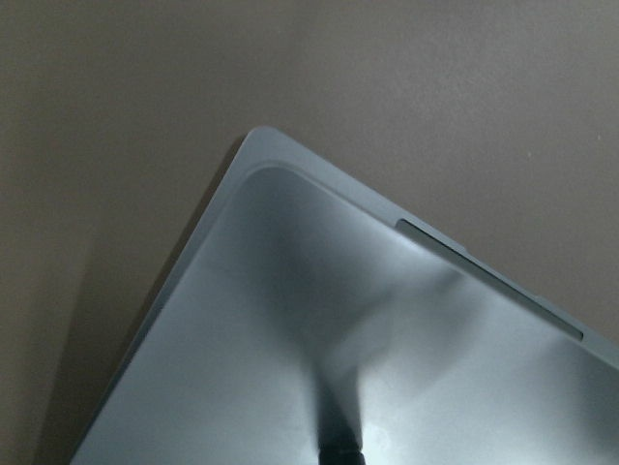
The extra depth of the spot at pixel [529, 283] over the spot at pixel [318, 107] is 1.3 in.
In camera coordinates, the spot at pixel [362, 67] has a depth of 8.8 in.
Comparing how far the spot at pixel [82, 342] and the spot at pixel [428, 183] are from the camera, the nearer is the spot at pixel [82, 342].
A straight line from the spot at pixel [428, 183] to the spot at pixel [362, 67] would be 2.7 in long.
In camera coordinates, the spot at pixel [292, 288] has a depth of 8.5 in.
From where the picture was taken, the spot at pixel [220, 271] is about 8.2 in away.
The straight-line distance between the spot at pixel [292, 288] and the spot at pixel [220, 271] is 1.4 in.
